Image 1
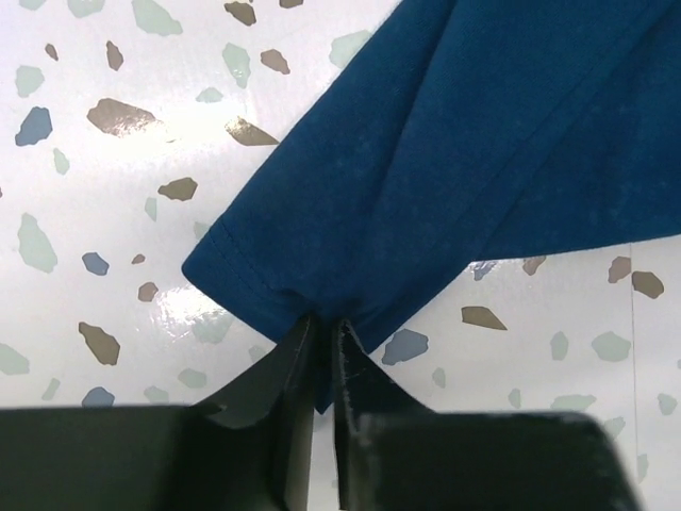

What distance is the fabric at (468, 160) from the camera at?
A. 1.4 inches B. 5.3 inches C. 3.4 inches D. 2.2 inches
B
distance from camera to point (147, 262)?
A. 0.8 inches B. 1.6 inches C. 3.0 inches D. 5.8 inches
D
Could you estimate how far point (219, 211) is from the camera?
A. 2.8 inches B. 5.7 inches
B
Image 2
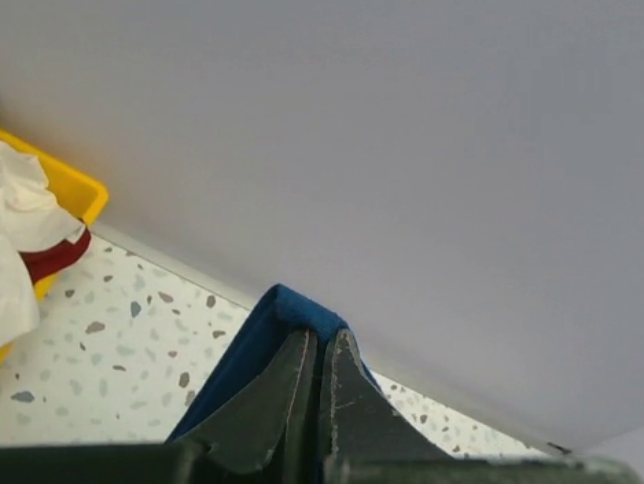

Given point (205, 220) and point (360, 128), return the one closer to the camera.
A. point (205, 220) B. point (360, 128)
B
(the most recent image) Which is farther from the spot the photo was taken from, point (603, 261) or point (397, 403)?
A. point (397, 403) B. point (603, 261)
A
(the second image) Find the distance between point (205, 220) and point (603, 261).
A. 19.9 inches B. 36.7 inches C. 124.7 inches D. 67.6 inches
A
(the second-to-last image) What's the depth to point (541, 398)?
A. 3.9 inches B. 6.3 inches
B
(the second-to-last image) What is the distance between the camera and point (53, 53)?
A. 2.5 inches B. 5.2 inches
B
